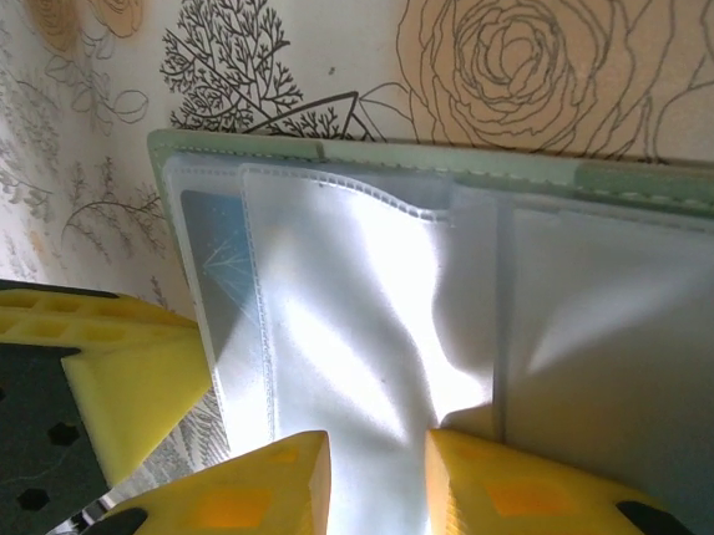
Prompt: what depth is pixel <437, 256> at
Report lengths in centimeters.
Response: 7.7 cm.

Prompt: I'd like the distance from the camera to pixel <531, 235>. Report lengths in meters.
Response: 0.067 m.

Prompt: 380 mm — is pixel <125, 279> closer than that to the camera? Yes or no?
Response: Yes.

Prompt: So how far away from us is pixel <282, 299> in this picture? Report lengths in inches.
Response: 4.2 in.

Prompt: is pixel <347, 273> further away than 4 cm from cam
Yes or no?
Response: Yes.

